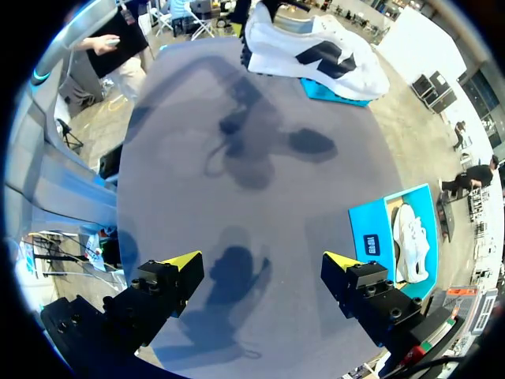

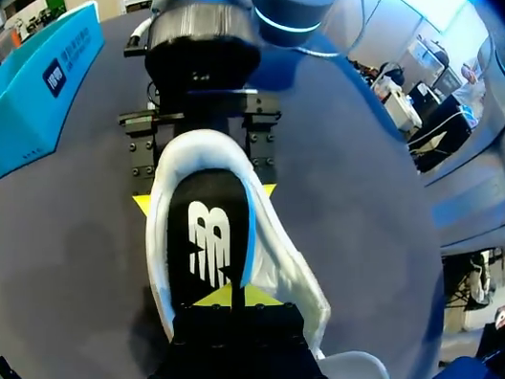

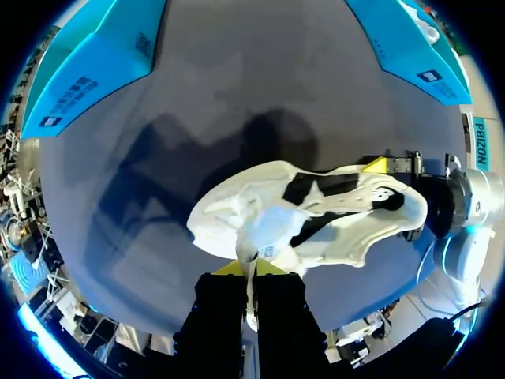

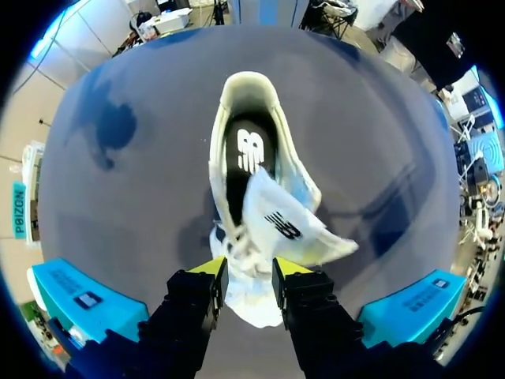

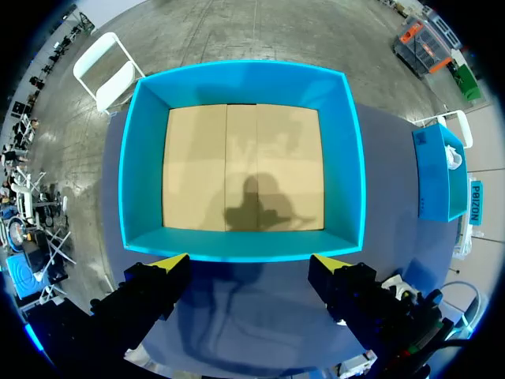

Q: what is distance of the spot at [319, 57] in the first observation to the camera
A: 17.3 centimetres
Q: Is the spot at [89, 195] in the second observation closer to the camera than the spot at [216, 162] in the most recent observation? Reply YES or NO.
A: YES
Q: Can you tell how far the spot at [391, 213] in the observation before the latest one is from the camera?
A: 22.5 centimetres
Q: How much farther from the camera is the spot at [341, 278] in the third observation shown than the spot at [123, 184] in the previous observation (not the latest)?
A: 4.0 centimetres
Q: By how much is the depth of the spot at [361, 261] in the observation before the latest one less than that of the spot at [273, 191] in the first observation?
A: 18.8 centimetres
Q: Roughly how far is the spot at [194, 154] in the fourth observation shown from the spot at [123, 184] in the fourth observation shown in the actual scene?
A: 14.2 centimetres
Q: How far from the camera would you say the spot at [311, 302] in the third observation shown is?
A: 27.6 centimetres
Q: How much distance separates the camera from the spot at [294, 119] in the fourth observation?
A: 23.5 centimetres
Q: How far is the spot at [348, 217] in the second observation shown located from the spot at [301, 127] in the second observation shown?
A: 14.1 centimetres
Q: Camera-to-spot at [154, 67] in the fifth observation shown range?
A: 108.0 centimetres
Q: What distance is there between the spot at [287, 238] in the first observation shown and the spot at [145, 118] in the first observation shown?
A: 56.8 centimetres
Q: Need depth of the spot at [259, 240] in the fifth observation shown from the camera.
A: 27.6 centimetres
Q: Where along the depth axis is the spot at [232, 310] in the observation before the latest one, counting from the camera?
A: 21.2 centimetres
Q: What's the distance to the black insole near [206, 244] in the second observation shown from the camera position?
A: 10.7 centimetres
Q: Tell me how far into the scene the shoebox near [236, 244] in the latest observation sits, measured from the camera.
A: 25.1 centimetres
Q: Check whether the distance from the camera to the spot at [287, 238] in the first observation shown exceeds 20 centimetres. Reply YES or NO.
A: YES
